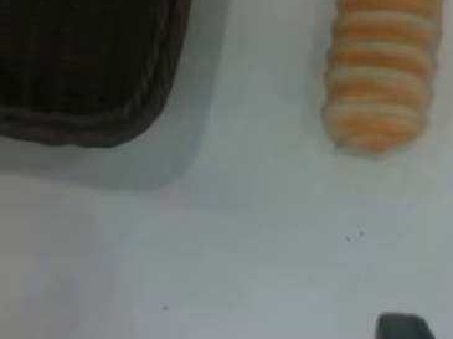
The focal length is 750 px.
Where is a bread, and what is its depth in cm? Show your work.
Location: (384, 37)
Edges: (331, 29), (439, 42)
Apparent span = √((439 − 331)² + (42 − 29)²) = 109 px
Physical span ≈ 6.3 cm
Depth = focal length × physical span / apparent span = 750 × 6.3 / 109 = 43.3 cm
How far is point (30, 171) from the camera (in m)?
0.46
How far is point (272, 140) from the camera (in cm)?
45.8
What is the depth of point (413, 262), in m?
0.43
